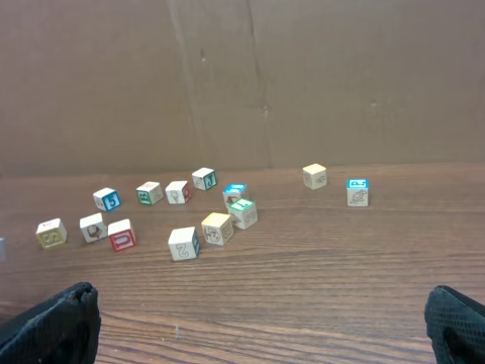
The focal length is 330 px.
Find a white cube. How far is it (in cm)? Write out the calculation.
Location: (92, 223)
Edge pixels: (90, 217), (97, 240)
Span in the image = √((97 − 90)² + (240 − 217)²) = 24 px
Real span ≈ 3.6 cm
Distance = focal length × real span ÷ span in the image = 330 × 3.6 ÷ 24 = 49.5 cm
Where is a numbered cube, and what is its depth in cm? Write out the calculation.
Location: (184, 244)
Edge pixels: (182, 229), (186, 259)
Span in the image = √((186 − 182)² + (259 − 229)²) = 30 px
Real span ≈ 3.9 cm
Distance = focal length × real span ÷ span in the image = 330 × 3.9 ÷ 30 = 42.9 cm
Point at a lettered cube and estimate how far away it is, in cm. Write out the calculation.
Location: (217, 222)
Edge pixels: (217, 213), (217, 244)
Span in the image = 244 − 213 = 31 px
Real span ≈ 4.1 cm
Distance = focal length × real span ÷ span in the image = 330 × 4.1 ÷ 31 = 43.6 cm
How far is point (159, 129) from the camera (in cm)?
68.9
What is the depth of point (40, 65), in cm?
69.8
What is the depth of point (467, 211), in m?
0.437
